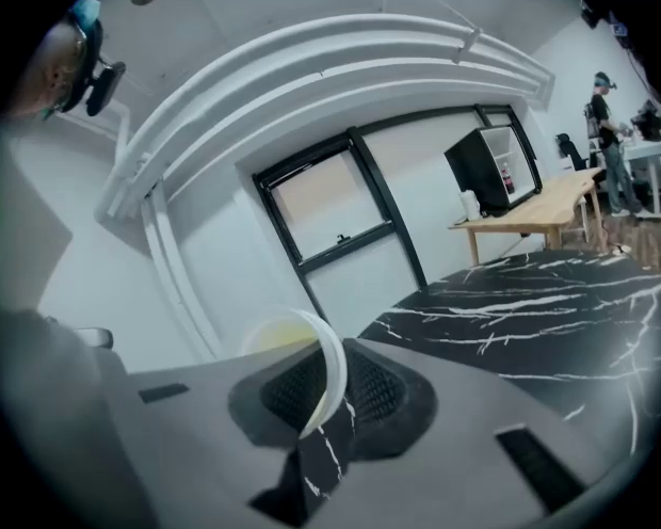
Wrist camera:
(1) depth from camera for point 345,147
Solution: Around 115.0 cm.
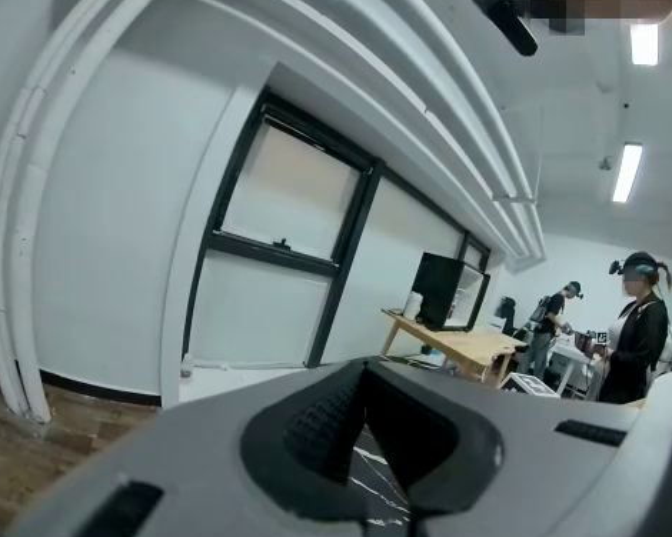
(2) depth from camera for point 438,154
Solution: Around 142.9 cm.
